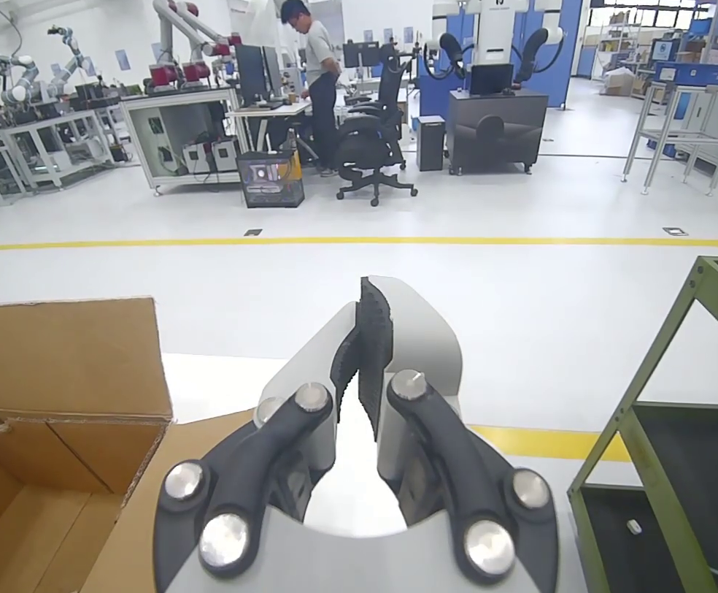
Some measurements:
Question: Looking at this photo, what's the depth of the spot at [167, 393]? No need to be exact.
Answer: Depth: 0.3 meters.

Question: How far from the camera would you say the green cart at [713, 444] is? No need to be exact.
Answer: Around 0.6 meters.

Question: Distance of the spot at [303, 100] from the lens? No need to be exact.
Answer: Around 3.2 meters.

Question: Give the 3D distance separating the spot at [84, 202] and the spot at [167, 393]. No need to be exact.
Answer: Roughly 4.3 meters.

Question: Could you estimate how far the spot at [583, 445] is from the camera? No need to be exact.
Answer: It's about 1.1 meters away.

Question: Need to know the nearer one: the spot at [84, 202] or the spot at [501, 429].
Answer: It's the spot at [501, 429].

